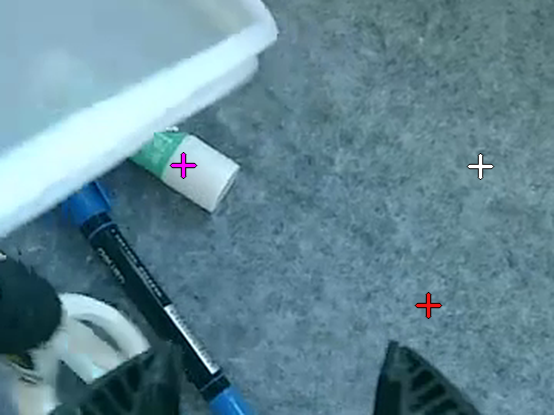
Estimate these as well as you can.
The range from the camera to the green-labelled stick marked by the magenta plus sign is 24.1 cm.
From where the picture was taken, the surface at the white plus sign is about 27.6 cm away.
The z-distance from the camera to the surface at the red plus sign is 25.6 cm.
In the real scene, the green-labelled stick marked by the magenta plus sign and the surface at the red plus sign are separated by 10.2 cm, point to point.
